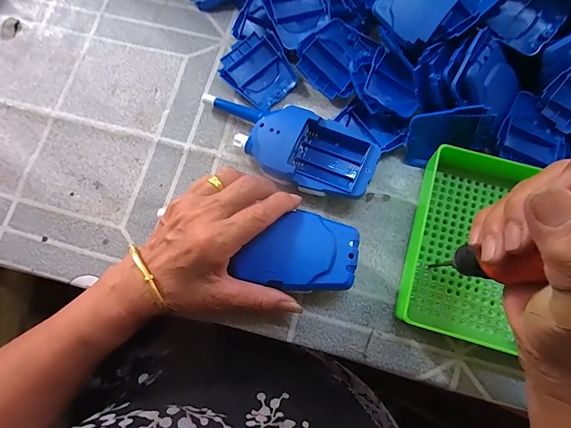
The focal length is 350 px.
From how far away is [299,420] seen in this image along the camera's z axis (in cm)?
24.8

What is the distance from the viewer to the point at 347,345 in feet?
0.935

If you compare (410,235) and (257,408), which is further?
(410,235)

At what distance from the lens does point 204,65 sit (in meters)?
0.336

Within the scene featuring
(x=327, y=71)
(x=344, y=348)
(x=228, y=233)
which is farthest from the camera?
(x=327, y=71)

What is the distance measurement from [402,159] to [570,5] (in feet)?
0.570

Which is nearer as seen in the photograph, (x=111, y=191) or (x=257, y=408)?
(x=257, y=408)

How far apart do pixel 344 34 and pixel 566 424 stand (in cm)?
32.0

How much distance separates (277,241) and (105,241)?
0.156 meters

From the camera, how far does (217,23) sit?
13.51 inches

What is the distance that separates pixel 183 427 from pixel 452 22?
1.149 ft

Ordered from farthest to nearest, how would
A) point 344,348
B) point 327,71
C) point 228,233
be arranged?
point 327,71 → point 344,348 → point 228,233

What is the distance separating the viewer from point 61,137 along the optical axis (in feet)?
1.070

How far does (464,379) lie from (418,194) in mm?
153

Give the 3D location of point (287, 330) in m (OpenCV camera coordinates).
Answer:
(0.002, 0.096, 0.288)

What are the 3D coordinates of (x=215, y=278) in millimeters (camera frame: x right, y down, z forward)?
(-51, 47, 256)

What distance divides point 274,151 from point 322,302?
13.1cm

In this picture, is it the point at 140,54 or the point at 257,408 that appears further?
the point at 140,54

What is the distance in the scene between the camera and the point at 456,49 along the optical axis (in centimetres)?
27.8

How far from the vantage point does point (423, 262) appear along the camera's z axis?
0.952ft

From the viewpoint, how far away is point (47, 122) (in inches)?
12.89

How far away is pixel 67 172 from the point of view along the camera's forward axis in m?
0.320

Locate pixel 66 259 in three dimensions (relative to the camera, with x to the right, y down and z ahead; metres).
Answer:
(-0.189, 0.040, 0.303)
